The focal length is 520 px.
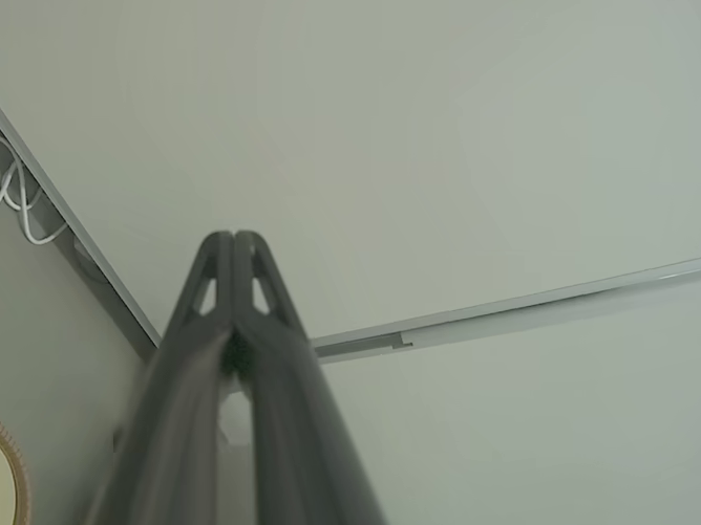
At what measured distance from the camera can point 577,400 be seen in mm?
1075

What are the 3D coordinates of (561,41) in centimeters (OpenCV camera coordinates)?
(24.7, -26.2, 63.3)

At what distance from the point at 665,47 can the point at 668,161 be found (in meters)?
0.165

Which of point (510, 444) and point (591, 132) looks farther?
point (510, 444)

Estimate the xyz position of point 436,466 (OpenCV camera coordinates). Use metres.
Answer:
(0.179, 0.443, 1.219)

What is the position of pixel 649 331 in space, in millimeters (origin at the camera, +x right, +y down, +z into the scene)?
(482, 110, 954)

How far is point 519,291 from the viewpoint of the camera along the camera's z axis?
0.898m

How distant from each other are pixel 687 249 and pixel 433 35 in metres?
0.524

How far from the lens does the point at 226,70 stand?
2.011 ft

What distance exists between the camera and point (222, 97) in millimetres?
635

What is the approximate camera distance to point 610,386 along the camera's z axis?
104.6cm

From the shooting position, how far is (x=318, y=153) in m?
0.703

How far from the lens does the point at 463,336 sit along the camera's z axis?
96.3 centimetres

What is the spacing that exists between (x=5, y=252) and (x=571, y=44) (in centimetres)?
79.6

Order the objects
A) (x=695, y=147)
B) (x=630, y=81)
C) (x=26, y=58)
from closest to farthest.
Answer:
1. (x=26, y=58)
2. (x=630, y=81)
3. (x=695, y=147)

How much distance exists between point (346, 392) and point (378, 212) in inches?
16.33

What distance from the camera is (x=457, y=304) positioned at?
0.910 meters

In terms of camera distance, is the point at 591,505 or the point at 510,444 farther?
the point at 591,505

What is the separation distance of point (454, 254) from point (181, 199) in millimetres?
427

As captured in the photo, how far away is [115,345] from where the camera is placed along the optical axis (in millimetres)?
900

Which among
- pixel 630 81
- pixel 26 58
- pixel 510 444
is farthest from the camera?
pixel 510 444

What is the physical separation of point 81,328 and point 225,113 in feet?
1.488
